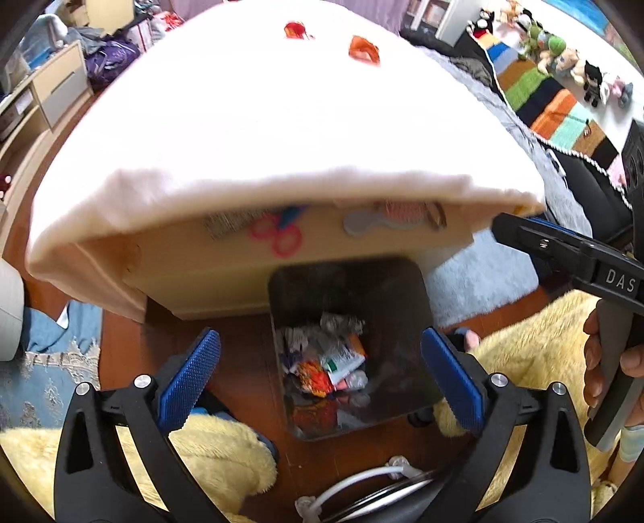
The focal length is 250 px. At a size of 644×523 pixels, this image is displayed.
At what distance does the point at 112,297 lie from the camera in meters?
0.235

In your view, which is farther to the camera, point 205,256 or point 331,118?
point 205,256

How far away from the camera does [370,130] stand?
0.158 meters

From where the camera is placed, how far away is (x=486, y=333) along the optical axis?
1.796ft

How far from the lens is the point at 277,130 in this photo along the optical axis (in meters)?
0.140

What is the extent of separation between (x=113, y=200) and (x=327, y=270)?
9.54 inches

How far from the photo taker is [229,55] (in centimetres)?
20.2

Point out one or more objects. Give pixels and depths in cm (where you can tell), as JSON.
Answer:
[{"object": "hairbrush", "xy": [387, 215], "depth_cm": 32.2}, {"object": "dark trash bin", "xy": [397, 290]}]

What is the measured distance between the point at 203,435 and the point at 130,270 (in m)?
0.218

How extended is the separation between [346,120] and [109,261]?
288 mm

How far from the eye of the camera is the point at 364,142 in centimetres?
15.1

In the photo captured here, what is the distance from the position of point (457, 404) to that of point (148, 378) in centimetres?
10.8

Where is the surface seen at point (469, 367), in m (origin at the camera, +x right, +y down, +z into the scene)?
(0.053, 0.039, 0.072)

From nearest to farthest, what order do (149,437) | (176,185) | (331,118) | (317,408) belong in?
1. (149,437)
2. (176,185)
3. (331,118)
4. (317,408)

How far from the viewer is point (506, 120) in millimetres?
772

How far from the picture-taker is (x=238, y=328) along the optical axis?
46.3 centimetres

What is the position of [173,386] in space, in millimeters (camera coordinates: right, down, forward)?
(-50, 42, 64)

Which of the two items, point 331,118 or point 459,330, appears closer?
point 331,118
